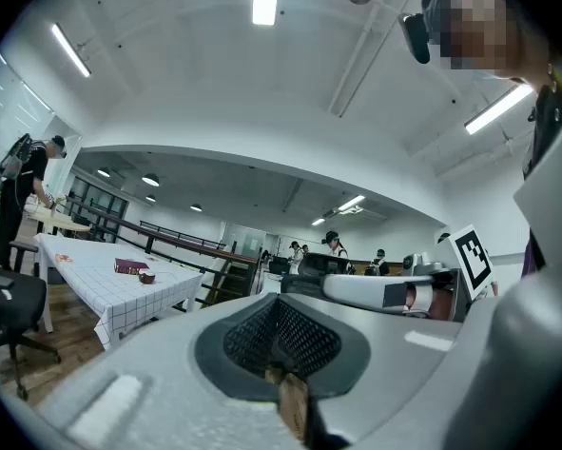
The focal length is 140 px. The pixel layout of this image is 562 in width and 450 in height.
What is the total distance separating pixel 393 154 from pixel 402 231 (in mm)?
2550

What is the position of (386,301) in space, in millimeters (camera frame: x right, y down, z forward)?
(91, 65, 100)

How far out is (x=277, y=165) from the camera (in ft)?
5.481

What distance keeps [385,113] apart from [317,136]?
135.6 centimetres

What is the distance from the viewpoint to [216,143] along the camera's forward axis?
63.19 inches

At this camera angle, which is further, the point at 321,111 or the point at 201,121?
the point at 321,111

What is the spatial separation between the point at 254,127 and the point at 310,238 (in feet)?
16.140

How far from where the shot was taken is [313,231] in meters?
6.024

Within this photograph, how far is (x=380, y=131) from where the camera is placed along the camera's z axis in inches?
77.65

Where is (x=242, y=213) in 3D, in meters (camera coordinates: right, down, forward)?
(-1.573, -0.475, 5.791)

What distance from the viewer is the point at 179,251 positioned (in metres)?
5.826

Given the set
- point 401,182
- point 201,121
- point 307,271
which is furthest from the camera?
point 401,182

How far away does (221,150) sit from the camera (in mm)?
1587

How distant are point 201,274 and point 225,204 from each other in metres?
5.025

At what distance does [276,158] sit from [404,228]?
13.319 ft

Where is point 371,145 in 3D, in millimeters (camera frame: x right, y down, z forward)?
(1449, -1270, 1910)

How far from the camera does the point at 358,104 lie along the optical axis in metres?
1.726

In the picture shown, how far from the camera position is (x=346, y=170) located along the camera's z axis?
1.747m

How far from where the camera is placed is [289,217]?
5995 mm

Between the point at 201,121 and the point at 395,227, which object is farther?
the point at 395,227

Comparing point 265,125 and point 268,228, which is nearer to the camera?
point 265,125

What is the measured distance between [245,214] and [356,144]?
4.776 meters

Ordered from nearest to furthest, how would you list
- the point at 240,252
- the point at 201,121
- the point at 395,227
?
1. the point at 201,121
2. the point at 395,227
3. the point at 240,252
